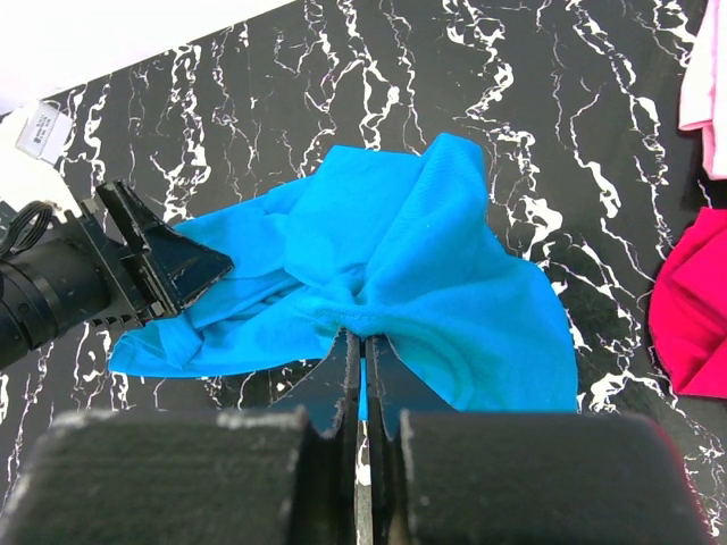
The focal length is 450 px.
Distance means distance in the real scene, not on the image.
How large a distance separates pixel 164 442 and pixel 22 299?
11.21 inches

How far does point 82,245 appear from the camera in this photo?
285mm

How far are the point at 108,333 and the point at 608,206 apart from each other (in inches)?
18.64

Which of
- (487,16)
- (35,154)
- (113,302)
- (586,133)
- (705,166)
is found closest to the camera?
(35,154)

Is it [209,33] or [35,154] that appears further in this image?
[209,33]

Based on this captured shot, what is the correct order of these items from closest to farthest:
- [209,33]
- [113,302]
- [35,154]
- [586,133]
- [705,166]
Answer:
[35,154] < [113,302] < [705,166] < [586,133] < [209,33]

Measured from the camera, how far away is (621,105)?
37.6cm

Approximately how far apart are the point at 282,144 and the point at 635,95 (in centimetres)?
32.8

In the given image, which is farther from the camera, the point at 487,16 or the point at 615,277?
the point at 487,16

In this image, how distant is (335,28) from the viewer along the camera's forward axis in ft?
1.61

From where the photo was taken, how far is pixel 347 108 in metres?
0.45

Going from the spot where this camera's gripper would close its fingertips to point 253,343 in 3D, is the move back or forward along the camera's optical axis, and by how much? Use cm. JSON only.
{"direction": "forward", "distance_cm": 21.1}

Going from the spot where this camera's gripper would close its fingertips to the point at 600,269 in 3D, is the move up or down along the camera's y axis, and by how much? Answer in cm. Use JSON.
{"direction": "up", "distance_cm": 2.5}

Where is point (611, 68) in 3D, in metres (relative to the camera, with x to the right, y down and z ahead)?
(0.215, -0.184, 0.389)

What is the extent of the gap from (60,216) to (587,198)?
390 mm

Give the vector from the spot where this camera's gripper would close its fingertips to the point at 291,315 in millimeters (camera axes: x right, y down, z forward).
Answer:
(-59, 11, 205)

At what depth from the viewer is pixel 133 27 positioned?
52.3 centimetres

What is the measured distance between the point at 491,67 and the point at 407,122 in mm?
95

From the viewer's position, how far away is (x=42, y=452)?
0.108ft

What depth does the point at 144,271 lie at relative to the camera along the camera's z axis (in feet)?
0.98

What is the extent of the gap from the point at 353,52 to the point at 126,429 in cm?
50.7

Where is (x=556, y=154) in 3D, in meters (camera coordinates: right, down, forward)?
(0.160, -0.104, 0.377)

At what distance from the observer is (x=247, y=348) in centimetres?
36.3

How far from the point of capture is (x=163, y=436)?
1.32 inches

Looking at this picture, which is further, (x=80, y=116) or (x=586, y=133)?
(x=80, y=116)

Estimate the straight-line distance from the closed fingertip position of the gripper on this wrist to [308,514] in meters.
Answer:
0.10

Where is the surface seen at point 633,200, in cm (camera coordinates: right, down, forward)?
(20.9, -6.1, 34.8)
